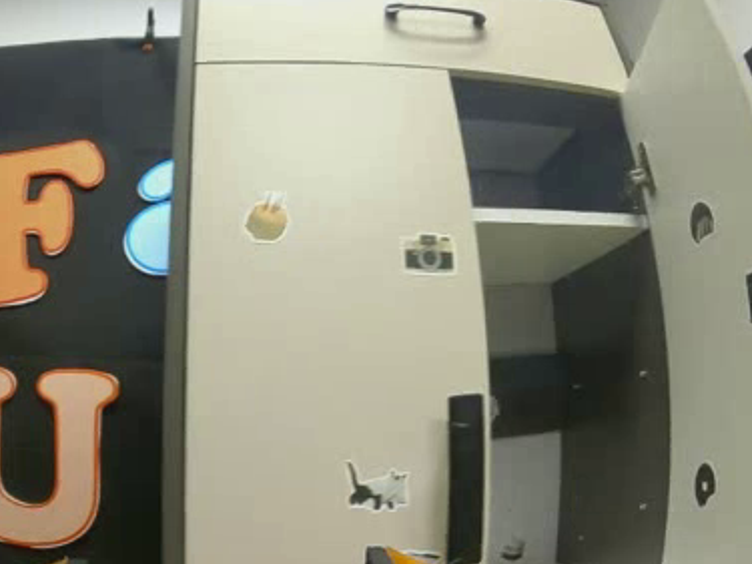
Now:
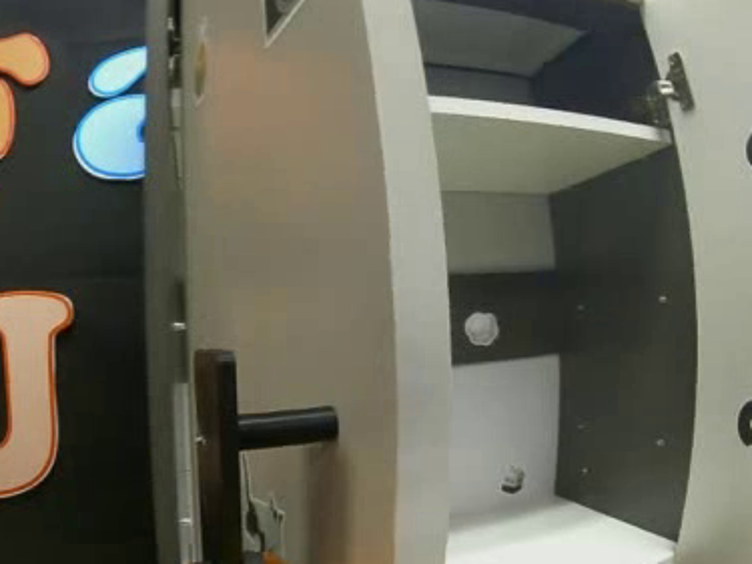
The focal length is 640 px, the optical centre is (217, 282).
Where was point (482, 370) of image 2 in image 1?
[512, 428]
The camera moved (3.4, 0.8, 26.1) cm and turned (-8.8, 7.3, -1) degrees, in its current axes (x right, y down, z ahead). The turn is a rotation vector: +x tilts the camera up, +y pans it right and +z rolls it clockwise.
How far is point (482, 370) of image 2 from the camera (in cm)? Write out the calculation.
In image 1: (512, 428)
Lens distortion: too large to triangulate
Depth by eye ≈ 54.2 cm
